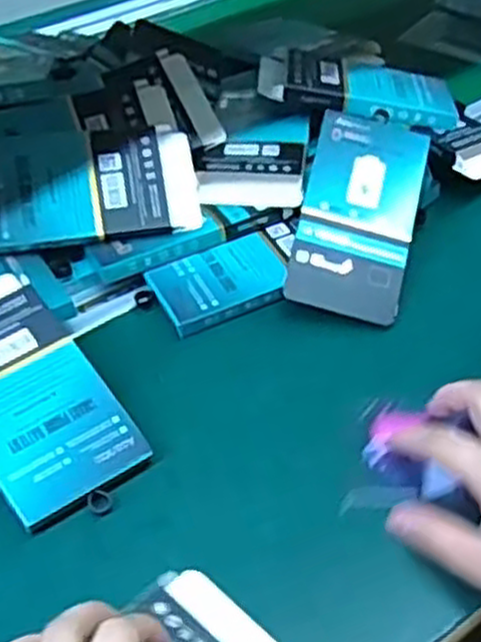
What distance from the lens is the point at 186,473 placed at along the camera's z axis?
0.448m

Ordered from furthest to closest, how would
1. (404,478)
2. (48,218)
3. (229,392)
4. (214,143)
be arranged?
(214,143) → (48,218) → (229,392) → (404,478)

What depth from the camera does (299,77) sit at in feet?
2.047

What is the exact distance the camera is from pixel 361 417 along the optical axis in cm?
46.5

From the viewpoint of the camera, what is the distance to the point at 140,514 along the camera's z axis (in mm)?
430

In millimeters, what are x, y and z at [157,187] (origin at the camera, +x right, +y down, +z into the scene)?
(-54, -87, 550)

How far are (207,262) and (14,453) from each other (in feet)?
0.617

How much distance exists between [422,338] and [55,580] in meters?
0.273

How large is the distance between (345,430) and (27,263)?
237 mm

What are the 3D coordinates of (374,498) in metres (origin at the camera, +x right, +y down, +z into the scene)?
(0.074, 0.098, 0.426)

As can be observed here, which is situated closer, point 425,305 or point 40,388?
point 40,388

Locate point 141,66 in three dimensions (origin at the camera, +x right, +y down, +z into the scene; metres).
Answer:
(-0.070, -0.182, 0.607)

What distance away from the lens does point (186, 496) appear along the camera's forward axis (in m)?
0.435

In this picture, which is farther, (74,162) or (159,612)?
(74,162)

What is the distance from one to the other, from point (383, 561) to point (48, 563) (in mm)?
177

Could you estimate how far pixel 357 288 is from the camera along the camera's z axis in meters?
0.525

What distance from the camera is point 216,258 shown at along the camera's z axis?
0.555m

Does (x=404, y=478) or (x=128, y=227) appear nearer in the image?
(x=404, y=478)

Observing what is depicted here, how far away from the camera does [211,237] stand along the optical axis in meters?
0.558

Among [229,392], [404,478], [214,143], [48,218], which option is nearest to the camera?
[404,478]

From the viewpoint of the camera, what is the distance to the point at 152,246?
54.5cm

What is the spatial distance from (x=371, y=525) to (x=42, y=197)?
0.997 feet

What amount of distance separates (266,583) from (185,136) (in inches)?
12.61
